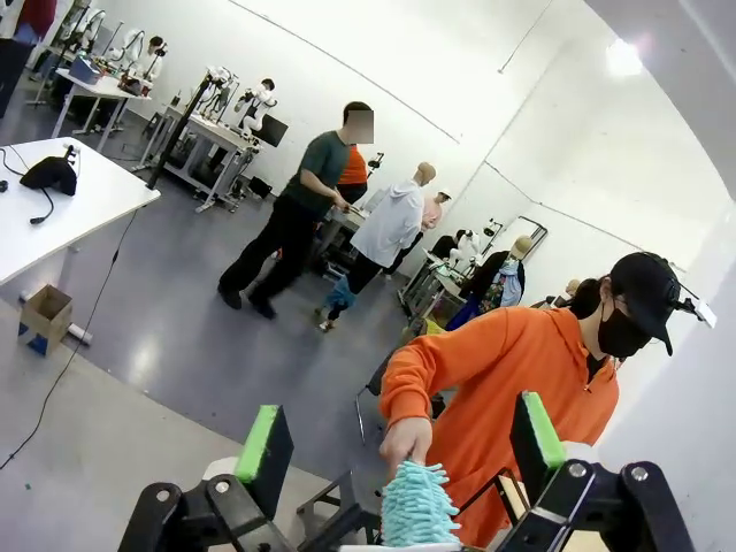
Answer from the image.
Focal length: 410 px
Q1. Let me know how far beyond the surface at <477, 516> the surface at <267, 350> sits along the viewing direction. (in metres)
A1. It's 2.14 m deeper.

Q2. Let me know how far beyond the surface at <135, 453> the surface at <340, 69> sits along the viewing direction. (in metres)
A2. It's 4.19 m deeper.

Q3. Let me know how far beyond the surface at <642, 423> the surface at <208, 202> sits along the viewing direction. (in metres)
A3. It's 2.64 m deeper.

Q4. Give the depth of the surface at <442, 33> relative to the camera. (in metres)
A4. It's about 5.47 m away.

